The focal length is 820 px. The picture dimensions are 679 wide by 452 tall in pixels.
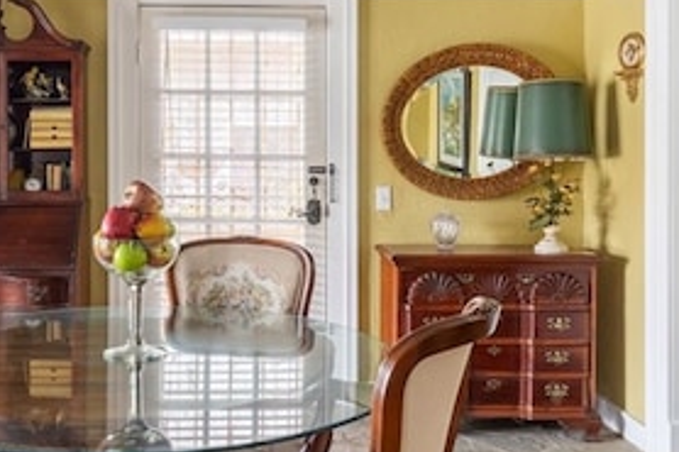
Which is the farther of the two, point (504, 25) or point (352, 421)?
point (504, 25)

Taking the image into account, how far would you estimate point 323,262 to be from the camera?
4.21 meters

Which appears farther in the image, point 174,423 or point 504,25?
point 504,25

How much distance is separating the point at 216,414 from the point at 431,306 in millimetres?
2157

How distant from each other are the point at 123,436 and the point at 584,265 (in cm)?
275

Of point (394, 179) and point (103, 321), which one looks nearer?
point (103, 321)

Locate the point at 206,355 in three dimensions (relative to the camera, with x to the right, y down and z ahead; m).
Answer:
(-0.37, 0.35, 2.27)

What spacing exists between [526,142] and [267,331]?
6.20ft

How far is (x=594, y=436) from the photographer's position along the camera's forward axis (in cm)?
401

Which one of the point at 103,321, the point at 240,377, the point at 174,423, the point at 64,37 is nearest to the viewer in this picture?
the point at 174,423

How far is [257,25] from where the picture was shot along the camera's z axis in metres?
4.06

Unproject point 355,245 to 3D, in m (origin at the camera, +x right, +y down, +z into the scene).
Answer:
(0.06, 0.09, 4.20)

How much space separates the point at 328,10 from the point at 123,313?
6.53 ft

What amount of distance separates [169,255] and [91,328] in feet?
1.99

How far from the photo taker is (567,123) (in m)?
3.95

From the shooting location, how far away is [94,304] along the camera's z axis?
13.4ft

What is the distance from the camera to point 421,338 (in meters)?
1.54

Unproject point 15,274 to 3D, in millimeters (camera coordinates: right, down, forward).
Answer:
(-1446, 222, 3544)

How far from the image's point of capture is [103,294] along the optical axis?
407 centimetres

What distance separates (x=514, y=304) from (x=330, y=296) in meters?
0.88

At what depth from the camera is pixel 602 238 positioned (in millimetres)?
4201

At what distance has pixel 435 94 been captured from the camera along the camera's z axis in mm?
4205

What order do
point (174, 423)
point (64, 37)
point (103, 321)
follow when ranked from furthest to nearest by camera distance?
point (64, 37) > point (103, 321) > point (174, 423)
